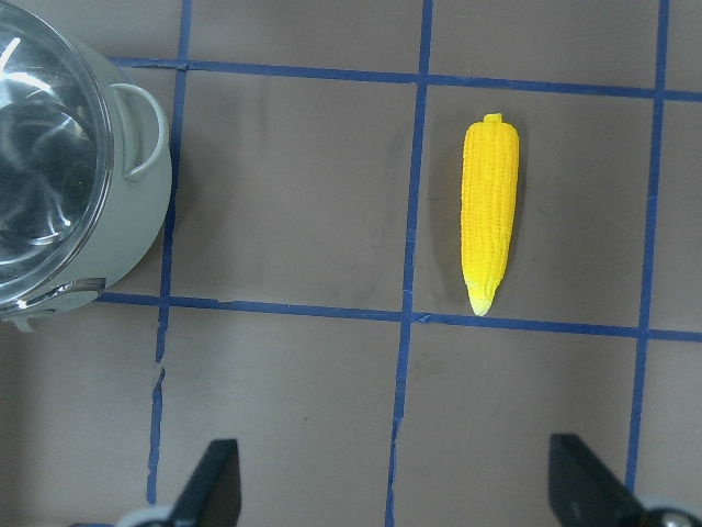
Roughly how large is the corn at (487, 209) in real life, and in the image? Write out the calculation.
Real span ≈ 19.0 cm
Edges: (481, 315), (493, 115)
Apparent span = √((493 − 481)² + (315 − 115)²) = 200 px
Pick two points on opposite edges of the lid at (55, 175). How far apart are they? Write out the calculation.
Real span ≈ 18.2 cm
Edges: (55, 32), (55, 275)
Apparent span = 275 − 32 = 243 px
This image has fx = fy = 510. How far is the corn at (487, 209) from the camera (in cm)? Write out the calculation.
Depth = focal length × real span ÷ apparent span = 510 × 19.0 ÷ 200 = 48.5 cm
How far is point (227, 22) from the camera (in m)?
0.51
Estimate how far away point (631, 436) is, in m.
0.52
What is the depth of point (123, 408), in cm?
52.3
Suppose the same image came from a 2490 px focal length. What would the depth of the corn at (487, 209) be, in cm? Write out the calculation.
Depth = focal length × real span ÷ apparent span = 2490 × 19.0 ÷ 200 = 236.6 cm
